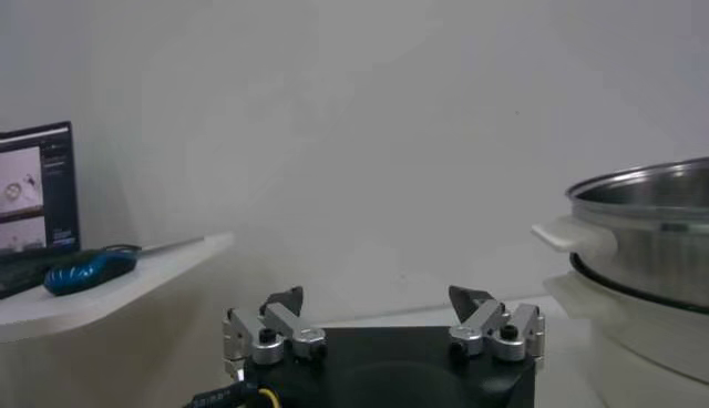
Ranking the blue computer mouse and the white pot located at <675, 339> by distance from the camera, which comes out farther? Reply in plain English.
Looks like the blue computer mouse.
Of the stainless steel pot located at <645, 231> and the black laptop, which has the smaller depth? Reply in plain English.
That's the stainless steel pot.
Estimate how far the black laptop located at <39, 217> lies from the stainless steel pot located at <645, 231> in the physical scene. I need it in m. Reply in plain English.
Best guess: 0.868 m.
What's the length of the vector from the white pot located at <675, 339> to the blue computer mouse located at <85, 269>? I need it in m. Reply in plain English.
It comes to 0.534 m.
